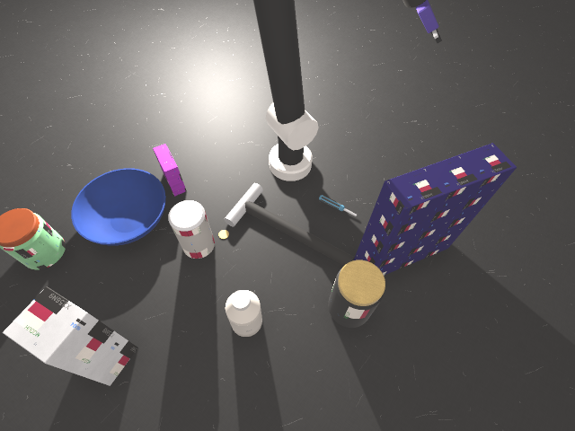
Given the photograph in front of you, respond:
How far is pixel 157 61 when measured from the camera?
42.82 inches

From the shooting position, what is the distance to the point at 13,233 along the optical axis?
65.1 centimetres

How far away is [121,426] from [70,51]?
1055mm

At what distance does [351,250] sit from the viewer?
766mm

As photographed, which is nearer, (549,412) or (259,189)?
(549,412)

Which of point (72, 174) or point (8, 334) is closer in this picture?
point (8, 334)

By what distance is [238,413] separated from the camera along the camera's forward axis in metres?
0.60

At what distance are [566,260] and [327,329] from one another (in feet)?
1.72

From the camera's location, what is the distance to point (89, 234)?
2.419 feet

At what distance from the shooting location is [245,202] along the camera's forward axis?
795 millimetres

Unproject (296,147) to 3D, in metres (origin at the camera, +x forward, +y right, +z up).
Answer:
(0.770, 0.020, 0.142)

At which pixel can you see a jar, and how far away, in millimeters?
(356,293), 577 millimeters

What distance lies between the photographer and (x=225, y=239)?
0.78m

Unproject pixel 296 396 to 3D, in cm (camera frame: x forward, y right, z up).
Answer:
(61.8, 1.4, -30.5)

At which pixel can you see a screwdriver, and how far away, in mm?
[334,204], 810 mm

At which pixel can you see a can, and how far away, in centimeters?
(191,228), 65.0 centimeters

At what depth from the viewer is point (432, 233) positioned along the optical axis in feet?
2.10

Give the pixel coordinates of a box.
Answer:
[170,169]

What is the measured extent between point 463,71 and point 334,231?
2.260ft

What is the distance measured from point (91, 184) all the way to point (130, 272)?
0.21 metres

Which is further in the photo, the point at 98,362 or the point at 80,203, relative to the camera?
the point at 80,203
